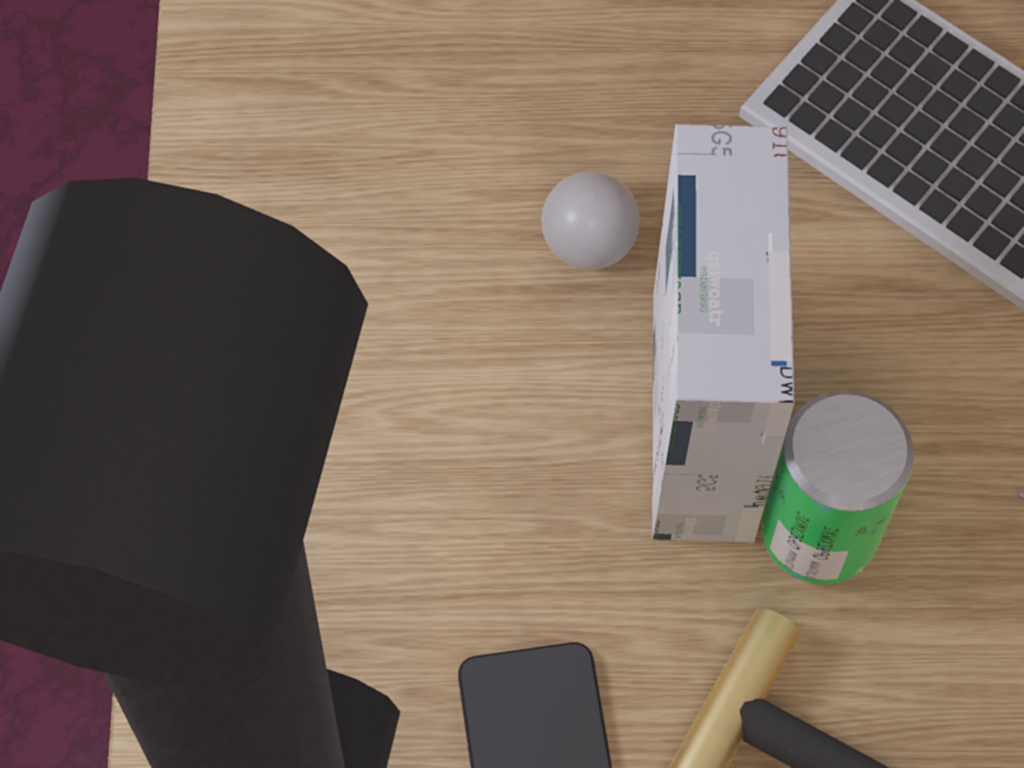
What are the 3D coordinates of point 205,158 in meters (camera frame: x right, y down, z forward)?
(-0.185, -0.136, 1.328)

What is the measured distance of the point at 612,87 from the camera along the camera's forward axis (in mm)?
1349

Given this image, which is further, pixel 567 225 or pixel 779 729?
pixel 567 225

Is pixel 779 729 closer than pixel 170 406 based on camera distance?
No

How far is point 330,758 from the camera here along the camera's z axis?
34.49 inches

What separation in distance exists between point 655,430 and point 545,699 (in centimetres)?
16.2

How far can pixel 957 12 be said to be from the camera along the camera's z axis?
53.97 inches

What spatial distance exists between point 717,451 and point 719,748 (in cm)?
16.3

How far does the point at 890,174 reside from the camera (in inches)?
51.35

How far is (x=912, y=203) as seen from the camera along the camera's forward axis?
1.298 m

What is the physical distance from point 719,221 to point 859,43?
0.302 metres

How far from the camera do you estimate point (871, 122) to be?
4.327 ft

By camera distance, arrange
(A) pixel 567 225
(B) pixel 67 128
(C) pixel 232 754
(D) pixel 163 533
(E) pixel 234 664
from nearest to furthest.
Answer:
(D) pixel 163 533
(E) pixel 234 664
(C) pixel 232 754
(A) pixel 567 225
(B) pixel 67 128

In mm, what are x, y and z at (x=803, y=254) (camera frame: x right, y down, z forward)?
(172, -76, 1301)

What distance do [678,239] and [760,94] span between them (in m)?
0.274

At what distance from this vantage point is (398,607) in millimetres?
1212

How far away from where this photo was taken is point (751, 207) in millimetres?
1094
